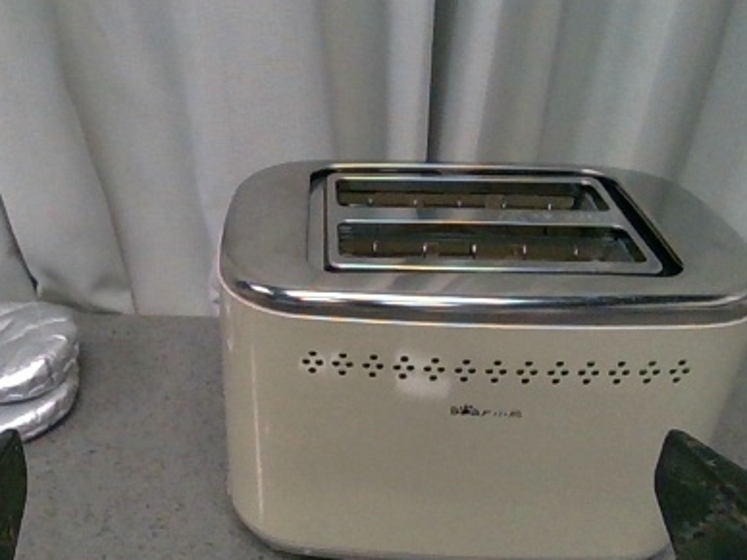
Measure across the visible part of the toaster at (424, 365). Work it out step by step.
Real size ≈ 22.7 cm
Edges: (225, 360), (736, 374)
Size in pixels = √((736 - 225)² + (374 - 360)²) = 511 px
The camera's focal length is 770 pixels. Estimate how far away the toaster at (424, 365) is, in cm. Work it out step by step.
Distance = focal length × real size / size in pixels = 770 × 22.7 / 511 = 34.2 cm
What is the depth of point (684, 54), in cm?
51.4
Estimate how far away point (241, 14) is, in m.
0.49
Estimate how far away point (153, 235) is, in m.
0.61
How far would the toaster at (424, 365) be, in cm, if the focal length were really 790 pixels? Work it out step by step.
Distance = focal length × real size / size in pixels = 790 × 22.7 / 511 = 35.1 cm
